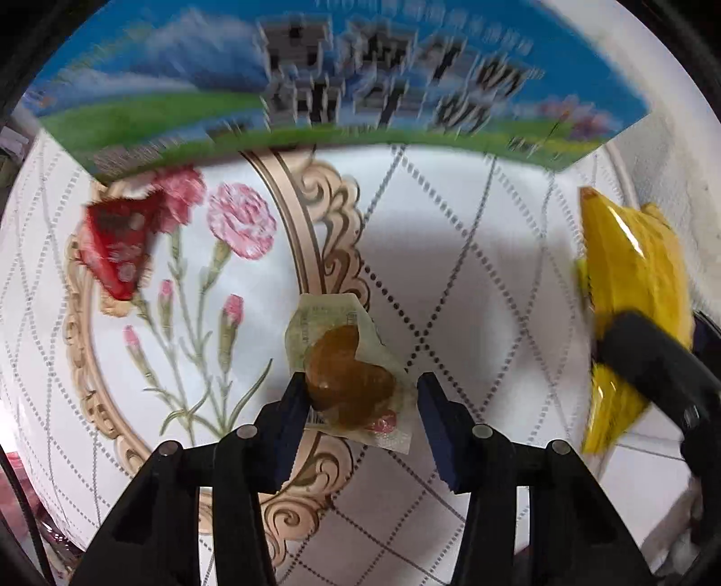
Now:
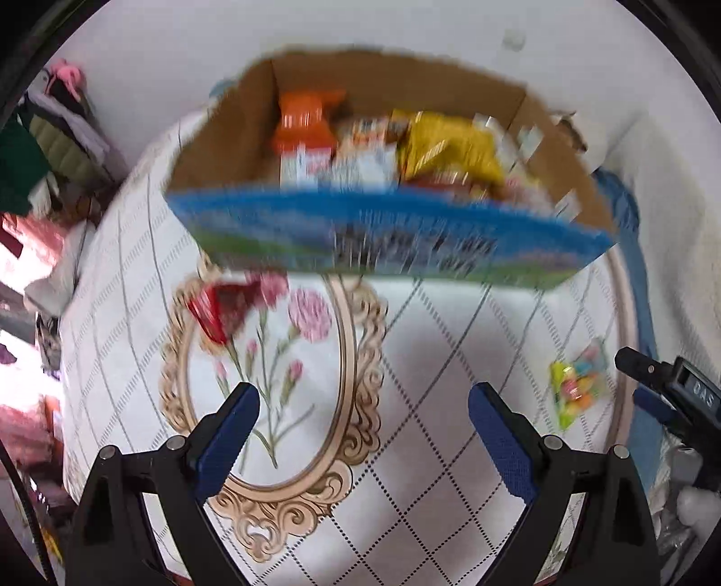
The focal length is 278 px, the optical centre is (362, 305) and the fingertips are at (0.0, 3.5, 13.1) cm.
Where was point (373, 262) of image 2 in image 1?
[333, 108]
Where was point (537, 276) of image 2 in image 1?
[556, 146]
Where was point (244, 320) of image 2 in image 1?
[151, 254]
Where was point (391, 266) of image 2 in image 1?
[361, 119]
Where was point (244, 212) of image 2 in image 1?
[113, 49]
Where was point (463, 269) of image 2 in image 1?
[467, 124]
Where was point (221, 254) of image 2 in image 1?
[95, 155]
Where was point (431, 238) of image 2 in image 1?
[433, 55]
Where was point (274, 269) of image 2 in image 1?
[183, 169]
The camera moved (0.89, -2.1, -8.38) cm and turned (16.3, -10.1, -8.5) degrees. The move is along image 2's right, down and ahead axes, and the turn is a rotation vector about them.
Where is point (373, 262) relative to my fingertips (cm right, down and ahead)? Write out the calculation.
Match in image 1: (333, 108)
Lens distortion: too large to triangulate
Depth by eye: about 20.7 cm
Right of the camera = (x - centre x) * depth / focal length = (373 - 362) * 20.7 / 278 = 0.8 cm
Down from the camera = (y - centre y) * depth / focal length = (262 - 305) * 20.7 / 278 = -3.2 cm
Offset = (right, down, depth) - fingertips = (0.8, -3.2, 20.7) - (0.0, 3.5, 13.1) = (0.8, -6.7, 7.6) cm
Between the fingers? no
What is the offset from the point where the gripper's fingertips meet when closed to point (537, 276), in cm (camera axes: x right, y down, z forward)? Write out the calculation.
Match in image 1: (556, 146)
Lens distortion: too large to triangulate
Depth by eye: about 20.7 cm
Right of the camera: about 15.4 cm
Down from the camera: about -2.6 cm
Offset = (right, down, depth) - fingertips = (15.4, -2.6, 20.7) - (0.0, 3.5, 13.1) = (15.4, -6.1, 7.6) cm
Between the fingers? no
